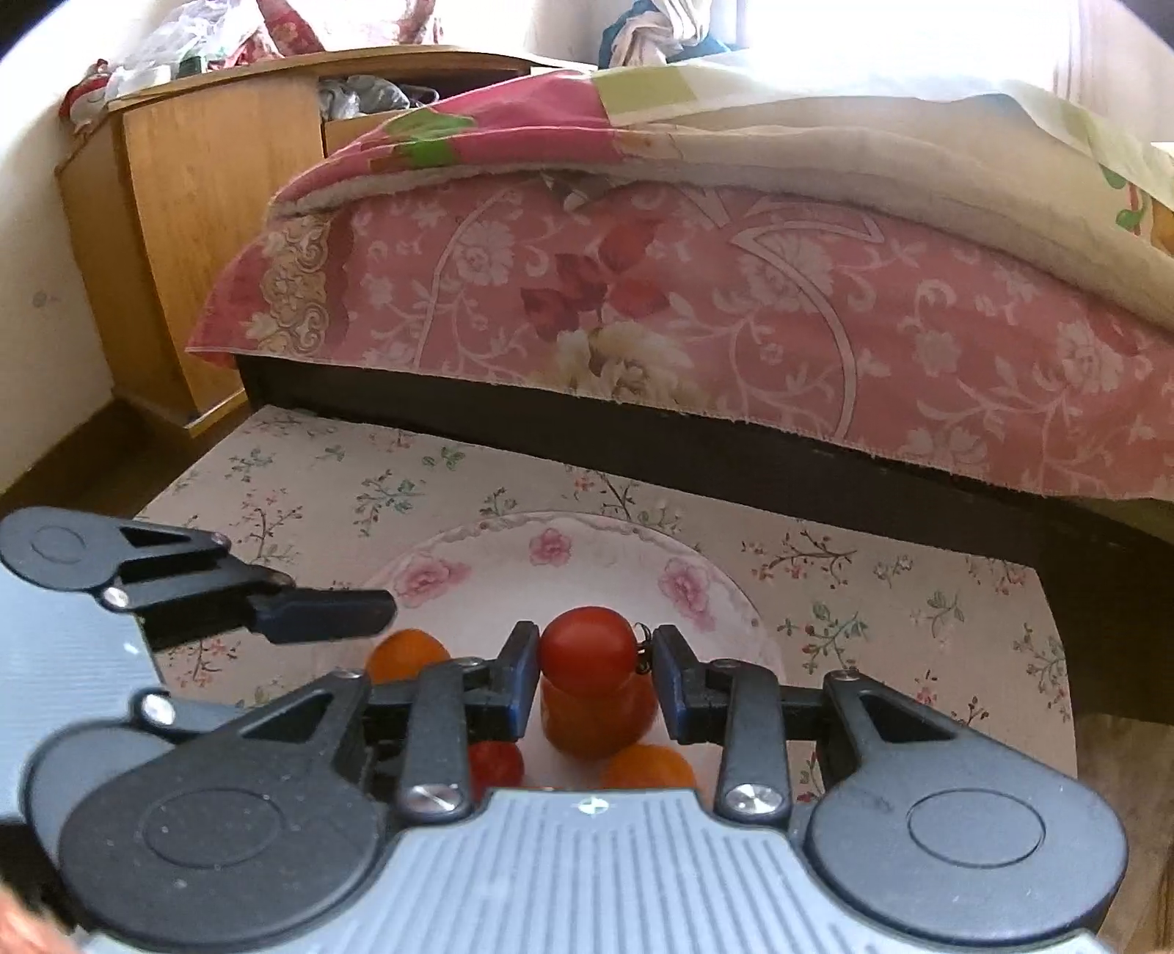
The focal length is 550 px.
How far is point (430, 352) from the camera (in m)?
0.32
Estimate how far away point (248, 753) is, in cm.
5.7
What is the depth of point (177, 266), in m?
0.54
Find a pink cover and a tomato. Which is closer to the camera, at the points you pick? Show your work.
Pink cover: at (845, 326), depth ≈ 22.4 cm
Tomato: at (588, 643), depth ≈ 13.6 cm
Comparison: 13.6 < 22.4
Closer: tomato
